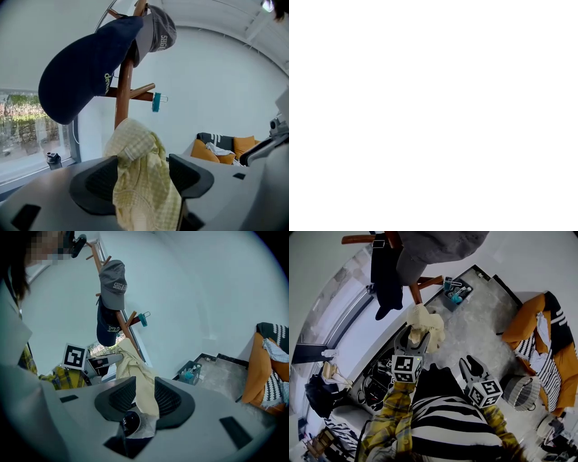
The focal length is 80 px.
1. What distance is the navy cap near (x=88, y=71) from the camera at in cm?
8.2
2. Compute the depth of the spot at (x=81, y=88) in camera coordinates. [cm]
8.9
3. What's the length of the vector from the navy cap near (x=88, y=71) to the spot at (x=212, y=150) in cm?
111.3
4. Depth estimate for the spot at (x=179, y=115), please. [cm]
118.1
5. I'm trying to figure out how much farther back the spot at (x=212, y=150) is than the spot at (x=79, y=139). Any idea in cm?
25.3
6. Is the spot at (x=172, y=155) more distant from the camera than 4 cm?
Yes.
7. From where this photo was taken, how far away is the spot at (x=176, y=67) in cm?
115.7
